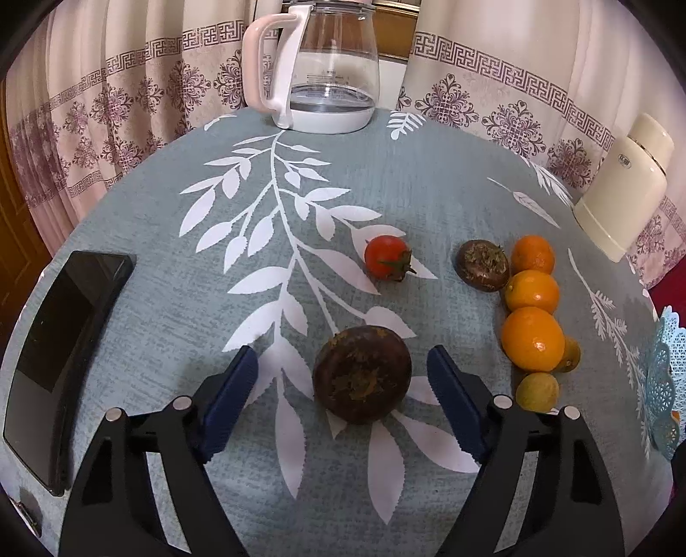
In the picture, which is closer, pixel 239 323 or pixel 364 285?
pixel 239 323

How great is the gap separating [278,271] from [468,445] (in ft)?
0.429

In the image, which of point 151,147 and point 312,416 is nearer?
point 312,416

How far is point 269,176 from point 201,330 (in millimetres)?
148

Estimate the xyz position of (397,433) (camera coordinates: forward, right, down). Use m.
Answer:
(0.105, 0.026, 0.070)

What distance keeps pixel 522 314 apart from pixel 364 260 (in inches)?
4.08

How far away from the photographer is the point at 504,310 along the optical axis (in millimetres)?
156

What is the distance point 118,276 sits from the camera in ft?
0.409

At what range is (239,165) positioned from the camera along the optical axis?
0.216 meters

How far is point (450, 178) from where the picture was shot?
0.252 metres

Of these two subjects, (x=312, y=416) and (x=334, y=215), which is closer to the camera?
(x=312, y=416)

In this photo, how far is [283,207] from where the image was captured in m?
0.188

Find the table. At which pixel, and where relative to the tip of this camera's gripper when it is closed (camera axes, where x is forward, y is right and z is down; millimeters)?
(429, 172), offset (123, 95, -151)

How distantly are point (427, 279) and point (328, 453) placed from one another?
0.390 ft

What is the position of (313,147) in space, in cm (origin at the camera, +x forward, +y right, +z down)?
(25.8, -2.9, -14.4)

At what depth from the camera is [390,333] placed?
109 mm

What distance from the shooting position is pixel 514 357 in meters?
0.122

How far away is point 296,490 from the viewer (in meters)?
0.084

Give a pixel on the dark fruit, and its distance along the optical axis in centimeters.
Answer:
(362, 374), 9.9 centimeters
